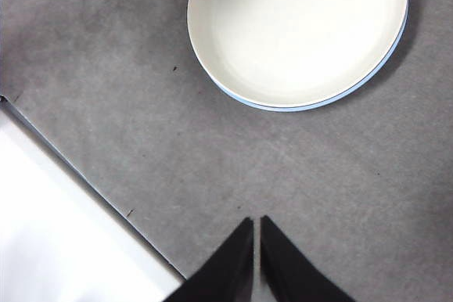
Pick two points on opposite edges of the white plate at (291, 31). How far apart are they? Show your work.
Actual span: about 19.5 cm
Opposite edges: (189, 33), (400, 33)
Span in the image = 400 - 189 = 211 px
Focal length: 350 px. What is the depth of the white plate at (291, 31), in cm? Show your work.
Distance from the camera = focal length * actual span / span in the image = 350 * 19.5 / 211 = 32.3 cm
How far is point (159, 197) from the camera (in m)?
0.352
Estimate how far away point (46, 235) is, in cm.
37.6
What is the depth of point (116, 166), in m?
0.374
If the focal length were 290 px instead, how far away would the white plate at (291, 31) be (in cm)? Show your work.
Distance from the camera = focal length * actual span / span in the image = 290 * 19.5 / 211 = 26.8 cm
